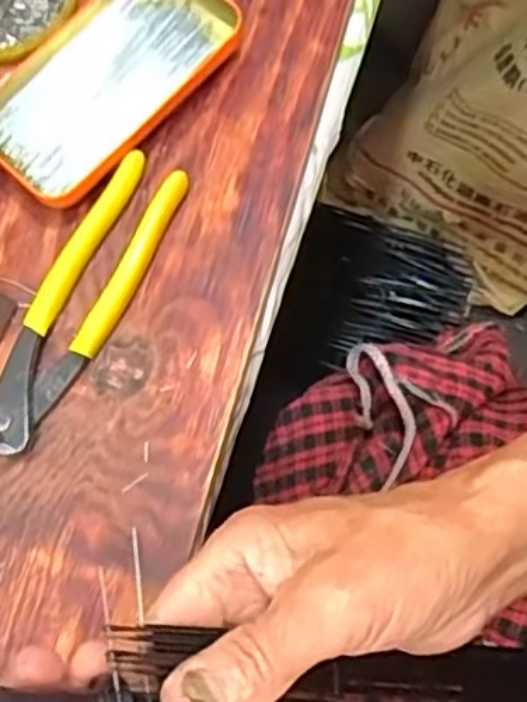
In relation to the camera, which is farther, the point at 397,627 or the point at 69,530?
the point at 69,530

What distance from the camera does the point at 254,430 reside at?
1.034 meters

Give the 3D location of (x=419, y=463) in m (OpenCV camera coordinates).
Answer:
(0.102, 0.074, 0.554)

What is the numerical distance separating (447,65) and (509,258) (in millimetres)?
265

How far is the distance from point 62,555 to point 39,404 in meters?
0.073

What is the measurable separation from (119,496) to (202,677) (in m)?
0.158

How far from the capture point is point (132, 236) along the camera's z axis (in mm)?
435

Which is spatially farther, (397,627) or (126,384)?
(126,384)

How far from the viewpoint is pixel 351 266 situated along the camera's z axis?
109.2 centimetres

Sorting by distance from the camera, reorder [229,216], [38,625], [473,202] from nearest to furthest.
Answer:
[38,625], [229,216], [473,202]

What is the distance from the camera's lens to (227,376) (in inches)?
16.17

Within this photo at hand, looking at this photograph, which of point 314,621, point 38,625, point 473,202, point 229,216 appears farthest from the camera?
point 473,202

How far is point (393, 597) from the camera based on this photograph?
0.796 ft

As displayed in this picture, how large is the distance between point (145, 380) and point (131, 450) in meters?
0.036

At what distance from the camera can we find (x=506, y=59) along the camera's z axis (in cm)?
96.9

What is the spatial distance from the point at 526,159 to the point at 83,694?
36.03 inches

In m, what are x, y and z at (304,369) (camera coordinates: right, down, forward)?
(0.052, 0.024, 1.077)

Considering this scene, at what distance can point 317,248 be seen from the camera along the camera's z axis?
1.097 metres

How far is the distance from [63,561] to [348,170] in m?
0.907

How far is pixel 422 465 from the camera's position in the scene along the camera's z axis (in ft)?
1.819

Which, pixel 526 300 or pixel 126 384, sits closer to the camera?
pixel 126 384

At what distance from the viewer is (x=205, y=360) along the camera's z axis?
1.347 ft

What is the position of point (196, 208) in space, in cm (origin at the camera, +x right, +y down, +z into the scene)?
(-3.5, -7.3, 44.3)
